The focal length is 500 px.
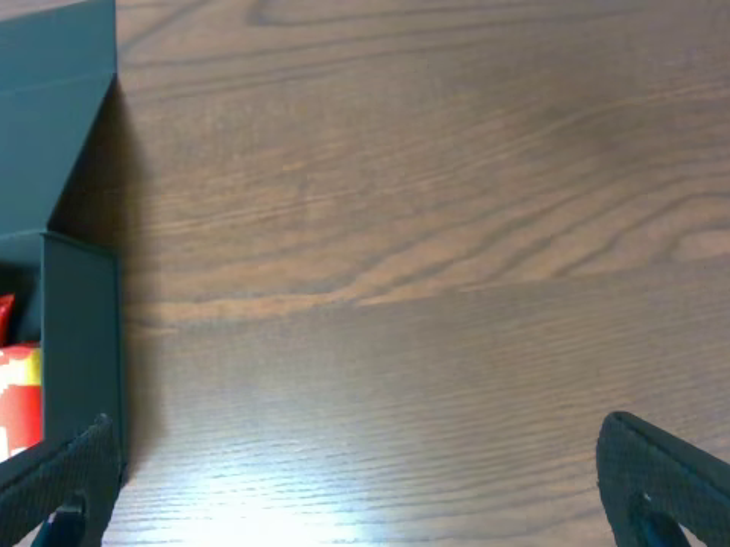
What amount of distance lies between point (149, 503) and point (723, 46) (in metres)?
0.54

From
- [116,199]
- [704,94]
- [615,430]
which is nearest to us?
[615,430]

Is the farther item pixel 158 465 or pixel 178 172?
pixel 178 172

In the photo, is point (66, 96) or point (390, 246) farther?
point (66, 96)

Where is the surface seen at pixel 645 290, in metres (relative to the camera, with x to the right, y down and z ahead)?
(0.191, 0.012, 0.340)

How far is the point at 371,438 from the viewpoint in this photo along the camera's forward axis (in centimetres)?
34.7

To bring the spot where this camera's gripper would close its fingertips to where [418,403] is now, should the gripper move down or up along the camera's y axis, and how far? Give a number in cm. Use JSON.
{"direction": "down", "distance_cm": 5.6}

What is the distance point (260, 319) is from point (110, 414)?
0.412 feet

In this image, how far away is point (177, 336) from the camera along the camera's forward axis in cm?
37.6

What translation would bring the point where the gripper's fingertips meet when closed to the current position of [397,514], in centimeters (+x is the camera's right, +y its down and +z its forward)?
(2.5, 13.0, 24.2)

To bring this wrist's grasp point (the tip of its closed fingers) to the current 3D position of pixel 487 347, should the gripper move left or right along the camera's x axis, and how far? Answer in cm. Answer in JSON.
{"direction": "right", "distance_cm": 8.8}

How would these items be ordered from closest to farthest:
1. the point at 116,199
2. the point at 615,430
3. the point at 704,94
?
the point at 615,430 → the point at 704,94 → the point at 116,199

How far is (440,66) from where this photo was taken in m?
0.39

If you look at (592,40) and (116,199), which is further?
(116,199)

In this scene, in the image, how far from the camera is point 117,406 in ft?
1.18

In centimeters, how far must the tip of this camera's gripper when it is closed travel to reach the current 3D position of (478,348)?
26.7

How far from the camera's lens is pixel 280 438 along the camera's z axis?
354 mm

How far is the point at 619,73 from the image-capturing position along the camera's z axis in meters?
0.37

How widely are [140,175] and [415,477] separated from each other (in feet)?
1.05

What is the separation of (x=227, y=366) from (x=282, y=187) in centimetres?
14.4

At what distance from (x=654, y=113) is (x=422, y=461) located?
0.30 m

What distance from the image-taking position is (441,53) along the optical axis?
0.39 meters

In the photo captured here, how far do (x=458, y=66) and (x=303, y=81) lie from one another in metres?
0.12

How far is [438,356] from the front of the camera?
350 mm

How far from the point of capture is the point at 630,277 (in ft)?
1.13

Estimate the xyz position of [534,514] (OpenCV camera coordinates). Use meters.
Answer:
(0.111, 0.159, 0.326)

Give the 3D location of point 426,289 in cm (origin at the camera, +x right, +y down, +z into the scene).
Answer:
(4.4, 1.1, 35.9)
